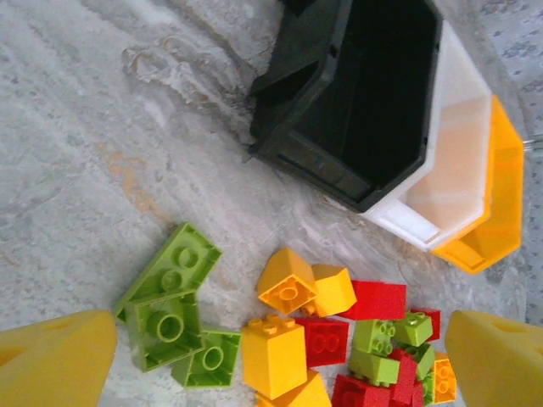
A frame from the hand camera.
For the fingertips to be even with the longer lime brick @ (185, 259), the arm must advance 10 centimeters.
The lateral offset of the lime-green brick @ (413, 330) from the gripper fingertips is 13 centimeters to the right.
To line up with the longer lime brick @ (185, 259), the gripper must shift left.
Ignoring sideways offset, the lime-green brick @ (413, 330) is ahead of the fingertips along the gripper's pointing direction by 17 centimeters.
